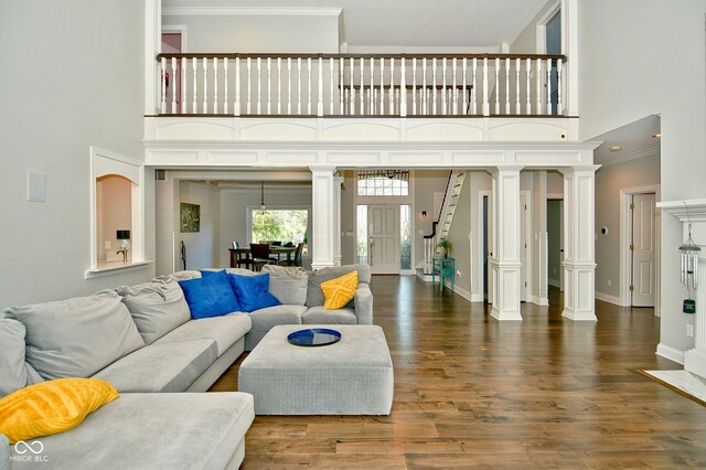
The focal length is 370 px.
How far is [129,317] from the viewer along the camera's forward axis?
2793mm

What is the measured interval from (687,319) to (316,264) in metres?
4.12

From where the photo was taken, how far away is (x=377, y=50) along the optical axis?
25.1 feet

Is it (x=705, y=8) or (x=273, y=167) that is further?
(x=273, y=167)

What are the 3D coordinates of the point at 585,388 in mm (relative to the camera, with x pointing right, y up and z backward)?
(1881, -1246, -3021)

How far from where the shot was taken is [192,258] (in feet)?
26.9

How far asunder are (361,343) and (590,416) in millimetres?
1655

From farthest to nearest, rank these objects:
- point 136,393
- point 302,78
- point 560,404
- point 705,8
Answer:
point 302,78
point 705,8
point 560,404
point 136,393

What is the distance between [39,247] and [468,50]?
780cm

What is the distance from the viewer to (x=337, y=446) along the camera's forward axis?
2221 millimetres

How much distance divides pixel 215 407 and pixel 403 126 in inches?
171

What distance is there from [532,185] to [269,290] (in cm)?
491

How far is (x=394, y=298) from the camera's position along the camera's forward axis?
23.3ft

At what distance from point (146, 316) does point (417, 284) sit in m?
6.73

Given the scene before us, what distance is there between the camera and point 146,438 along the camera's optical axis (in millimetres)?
1545

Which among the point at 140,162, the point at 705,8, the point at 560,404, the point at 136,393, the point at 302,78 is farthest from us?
the point at 302,78

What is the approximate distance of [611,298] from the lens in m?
6.62

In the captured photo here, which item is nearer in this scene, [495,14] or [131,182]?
[131,182]

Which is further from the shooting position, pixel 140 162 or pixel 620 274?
pixel 620 274

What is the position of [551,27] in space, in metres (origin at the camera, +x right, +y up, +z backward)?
(3.45, 3.63, -6.51)

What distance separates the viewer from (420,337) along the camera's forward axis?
175 inches

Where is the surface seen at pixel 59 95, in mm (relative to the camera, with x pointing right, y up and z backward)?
(-2578, 1224, -3271)

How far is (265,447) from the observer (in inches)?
86.8
